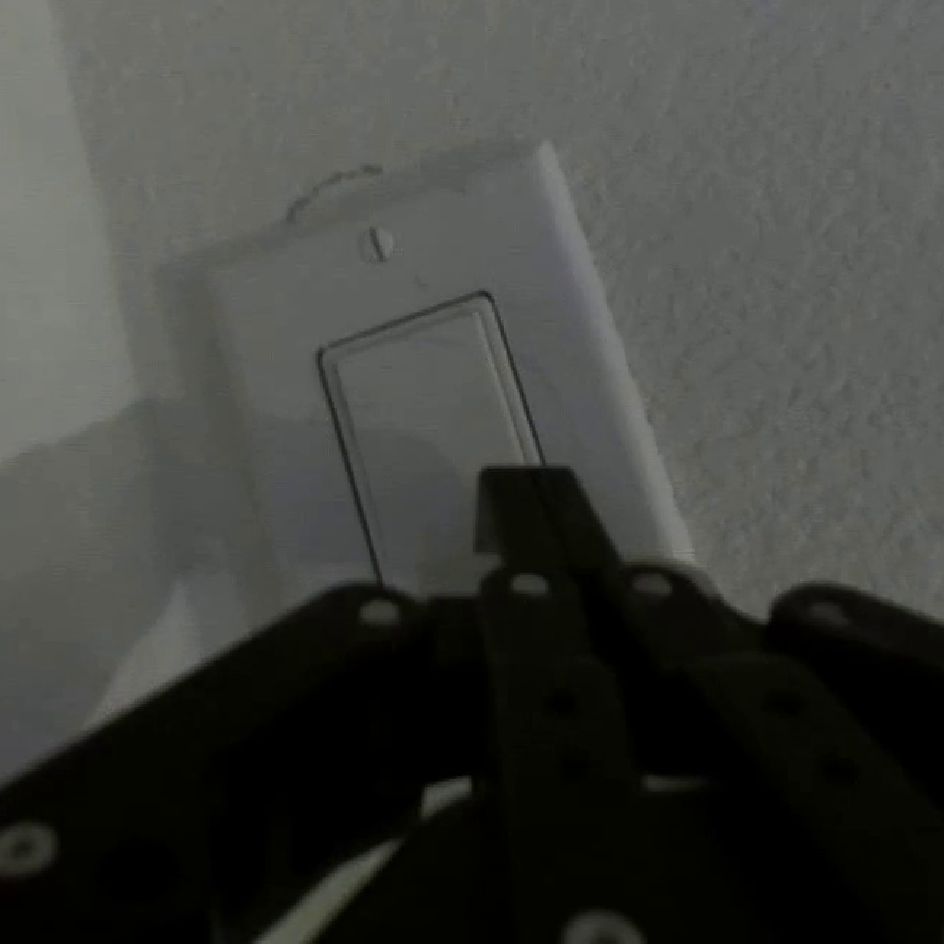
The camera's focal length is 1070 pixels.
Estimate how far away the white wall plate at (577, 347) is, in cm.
19.5
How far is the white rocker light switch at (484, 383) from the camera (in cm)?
19.6
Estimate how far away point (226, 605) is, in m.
0.205
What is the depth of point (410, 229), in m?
0.197
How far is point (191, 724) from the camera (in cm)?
10.0
